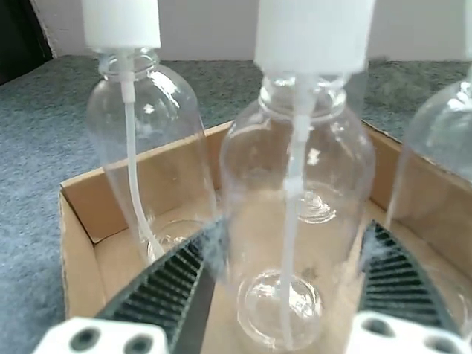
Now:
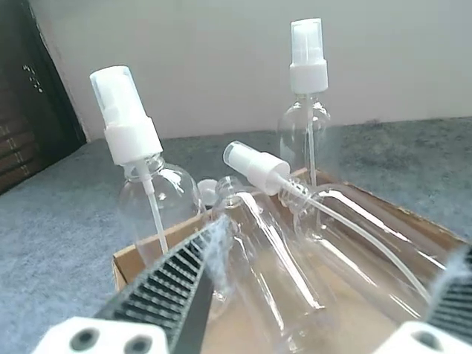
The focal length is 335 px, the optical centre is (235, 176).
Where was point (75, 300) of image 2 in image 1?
[22, 235]
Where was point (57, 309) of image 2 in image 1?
[0, 244]
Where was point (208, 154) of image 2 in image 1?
[191, 81]
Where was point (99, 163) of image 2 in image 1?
[64, 82]
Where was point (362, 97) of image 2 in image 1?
[373, 28]
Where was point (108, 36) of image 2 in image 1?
out of view
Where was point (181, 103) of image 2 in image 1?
[163, 18]
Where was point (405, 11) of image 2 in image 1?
out of view
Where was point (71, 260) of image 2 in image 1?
[22, 189]
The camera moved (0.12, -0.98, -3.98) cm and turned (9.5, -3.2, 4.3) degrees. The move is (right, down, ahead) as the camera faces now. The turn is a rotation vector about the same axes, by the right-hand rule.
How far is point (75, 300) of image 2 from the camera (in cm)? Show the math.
Match in image 1: (22, 235)
Lens distortion: small
With the camera's turn undone = (22, 235) rotated by (-9.5, 3.2, -4.3) degrees = (45, 307)
Shift in x = 45 - 75 = -30 px
Pixels from centre = 45 - 235 = -190 px
Depth = (focal length * move right - pixels from centre * move ahead) / shift = (335 * 0.12 - (-190) * (-3.98)) / (-30) = (40.2 - 756.2) / (-30) = -716 / (-30) = 23.9 cm
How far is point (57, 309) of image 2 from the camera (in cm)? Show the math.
Match in image 1: (0, 244)
Lens distortion: small
With the camera's turn undone = (0, 244) rotated by (-9.5, 3.2, -4.3) degrees = (23, 318)
Shift in x = 23 - 57 = -34 px
Pixels from centre = 23 - 235 = -212 px
Depth = (focal length * move right - pixels from centre * move ahead) / shift = (335 * 0.12 - (-212) * (-3.98)) / (-34) = (40.2 - 843.76) / (-34) = -803.56 / (-34) = 23.6 cm
